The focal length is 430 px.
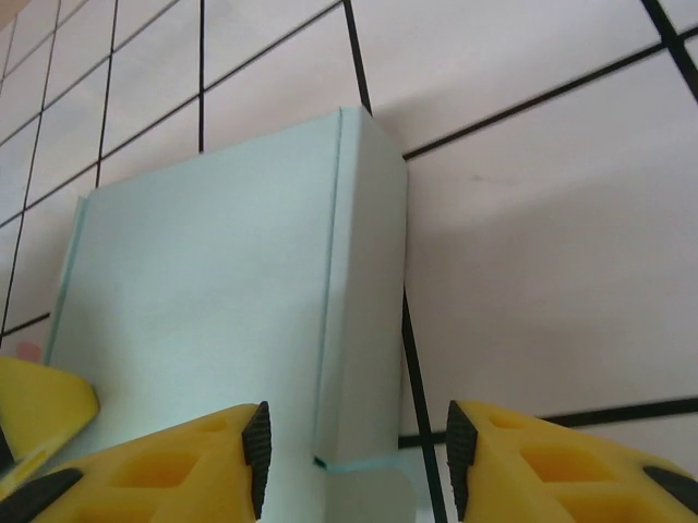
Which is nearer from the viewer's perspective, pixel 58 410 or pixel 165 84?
pixel 58 410

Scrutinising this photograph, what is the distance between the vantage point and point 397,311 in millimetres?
146

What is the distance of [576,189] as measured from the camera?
0.428 feet

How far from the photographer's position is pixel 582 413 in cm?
11.4

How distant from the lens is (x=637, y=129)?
0.13 meters

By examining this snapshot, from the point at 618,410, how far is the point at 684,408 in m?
0.01

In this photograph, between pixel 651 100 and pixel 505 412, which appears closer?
pixel 505 412

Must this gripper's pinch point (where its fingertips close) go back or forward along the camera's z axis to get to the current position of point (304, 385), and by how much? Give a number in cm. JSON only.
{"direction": "forward", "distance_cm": 2.5}

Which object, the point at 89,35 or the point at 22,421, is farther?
the point at 89,35

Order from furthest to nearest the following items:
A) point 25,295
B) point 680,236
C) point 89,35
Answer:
point 89,35 → point 25,295 → point 680,236

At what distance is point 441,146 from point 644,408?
0.339ft

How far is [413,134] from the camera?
16.6 centimetres

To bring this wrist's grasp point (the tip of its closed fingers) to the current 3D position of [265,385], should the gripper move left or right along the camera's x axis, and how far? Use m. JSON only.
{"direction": "left", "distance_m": 0.026}

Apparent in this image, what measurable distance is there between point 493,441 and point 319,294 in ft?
0.22

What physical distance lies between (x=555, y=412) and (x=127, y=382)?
14.2cm

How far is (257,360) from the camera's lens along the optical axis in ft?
0.42

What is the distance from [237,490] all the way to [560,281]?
0.10 m

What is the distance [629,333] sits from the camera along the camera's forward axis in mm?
114

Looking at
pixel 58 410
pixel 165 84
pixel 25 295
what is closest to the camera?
pixel 58 410

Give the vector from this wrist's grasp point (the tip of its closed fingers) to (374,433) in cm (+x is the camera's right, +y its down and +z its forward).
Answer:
(0.6, 1.5, 3.4)

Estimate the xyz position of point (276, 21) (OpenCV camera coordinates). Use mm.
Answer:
(-39, -133, 232)

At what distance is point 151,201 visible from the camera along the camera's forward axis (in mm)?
179

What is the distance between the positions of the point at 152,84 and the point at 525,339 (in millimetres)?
281

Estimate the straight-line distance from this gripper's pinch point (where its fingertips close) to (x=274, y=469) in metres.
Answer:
0.04

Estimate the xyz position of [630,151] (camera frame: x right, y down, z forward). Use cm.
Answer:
(8.3, -3.4, 12.5)

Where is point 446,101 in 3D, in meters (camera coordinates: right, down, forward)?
(0.037, -0.062, 0.163)

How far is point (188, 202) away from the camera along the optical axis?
16.6cm
